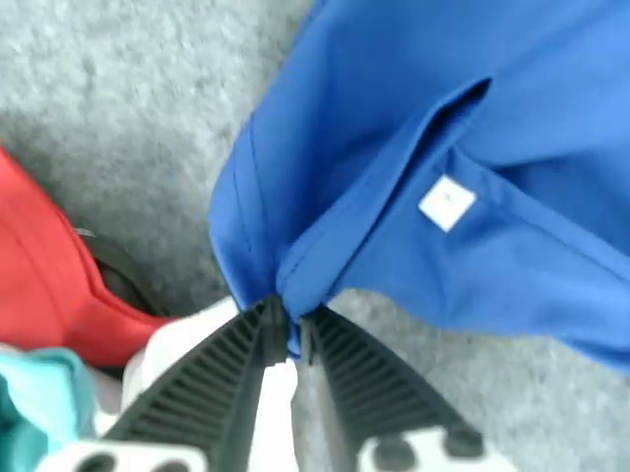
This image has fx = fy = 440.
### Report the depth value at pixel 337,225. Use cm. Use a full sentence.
Measured from the camera, pixel 337,225 is 12.9 cm away.

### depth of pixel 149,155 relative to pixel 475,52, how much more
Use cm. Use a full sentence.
With pixel 475,52 set to zero depth, pixel 149,155 sits at 2.5 cm.

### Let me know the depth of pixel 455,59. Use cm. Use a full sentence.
From the viewpoint of this photo, pixel 455,59 is 15.7 cm away.

